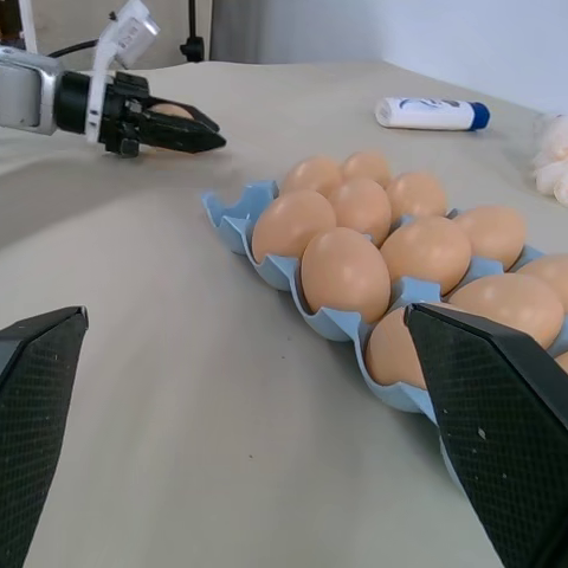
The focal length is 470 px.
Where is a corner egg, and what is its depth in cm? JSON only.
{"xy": [430, 249], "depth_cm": 23.5}
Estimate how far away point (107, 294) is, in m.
0.264
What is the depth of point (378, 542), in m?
0.158
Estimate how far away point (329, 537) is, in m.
0.159
